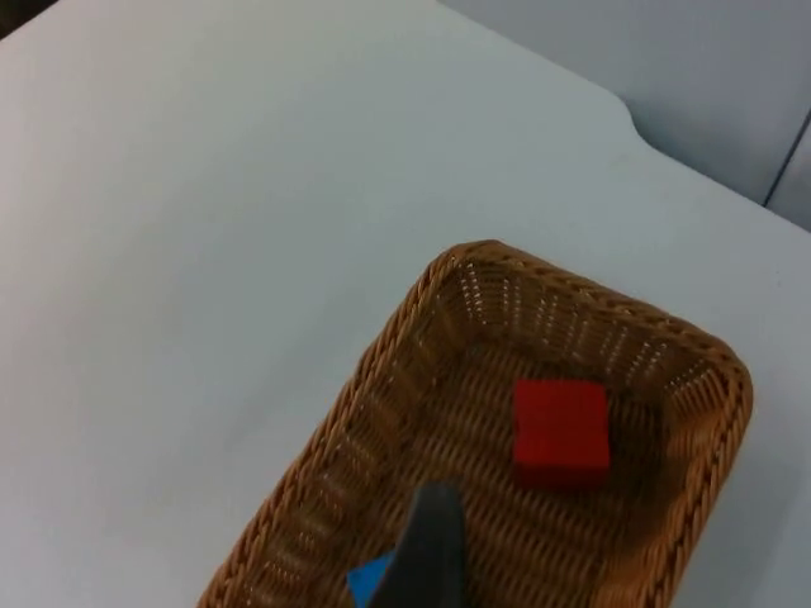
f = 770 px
Edge to edge, the red cube located at (560, 435) spans 4.9 centimeters.
The basket located at (382, 356) is at a depth of 43.9 centimeters.
